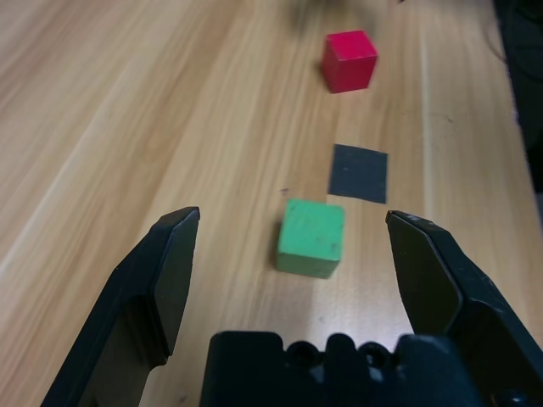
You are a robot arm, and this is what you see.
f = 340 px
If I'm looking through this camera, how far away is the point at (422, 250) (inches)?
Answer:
3.8
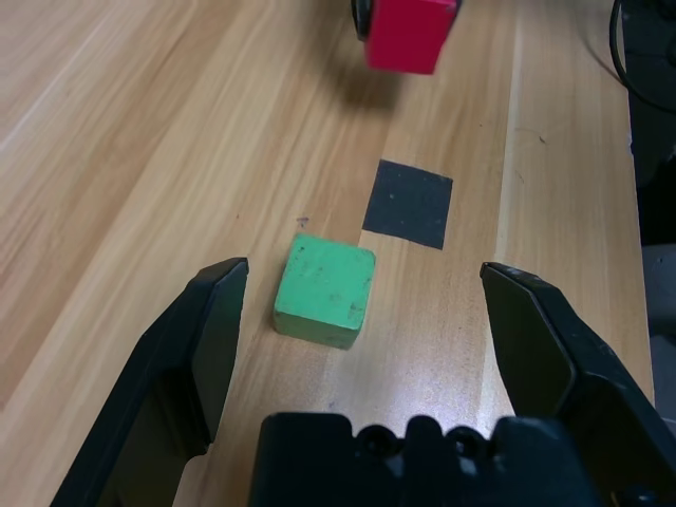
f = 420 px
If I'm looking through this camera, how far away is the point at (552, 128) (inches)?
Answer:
10.8
